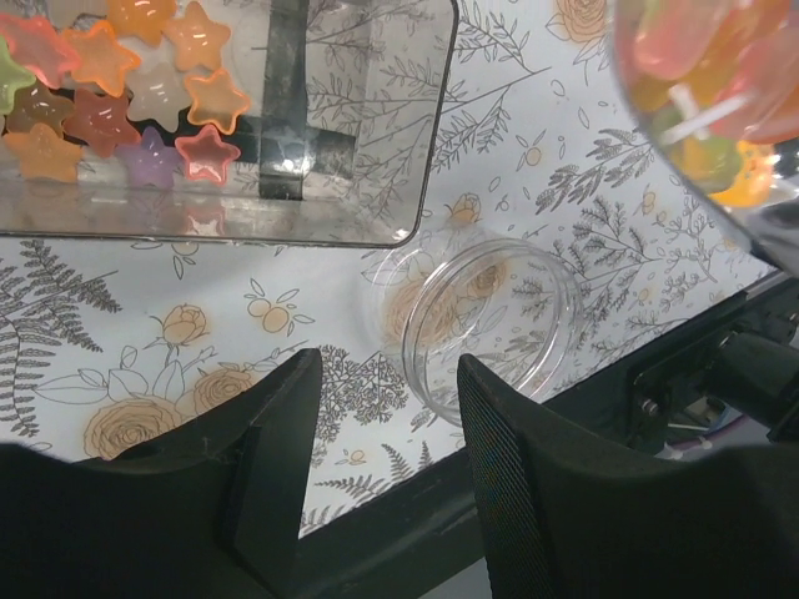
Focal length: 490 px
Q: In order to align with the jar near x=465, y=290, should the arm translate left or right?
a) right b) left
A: a)
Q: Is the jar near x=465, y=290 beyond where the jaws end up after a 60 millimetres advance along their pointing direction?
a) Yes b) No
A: a)
